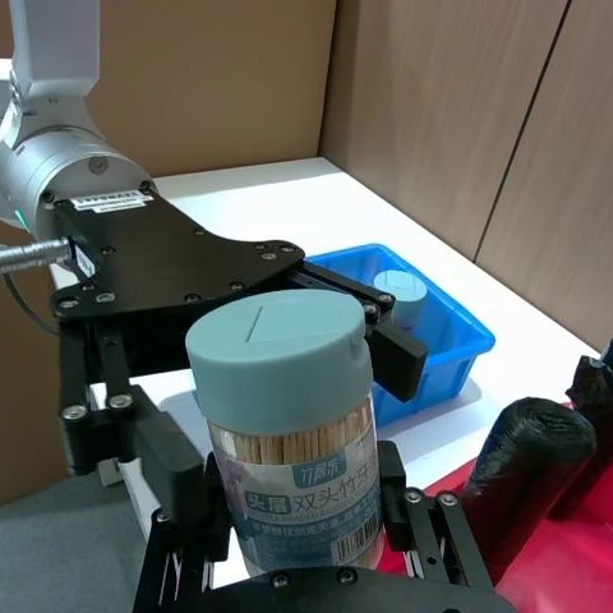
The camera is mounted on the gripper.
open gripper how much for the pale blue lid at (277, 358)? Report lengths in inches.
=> About 1.7 inches
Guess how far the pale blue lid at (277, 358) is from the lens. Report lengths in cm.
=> About 10.8 centimetres
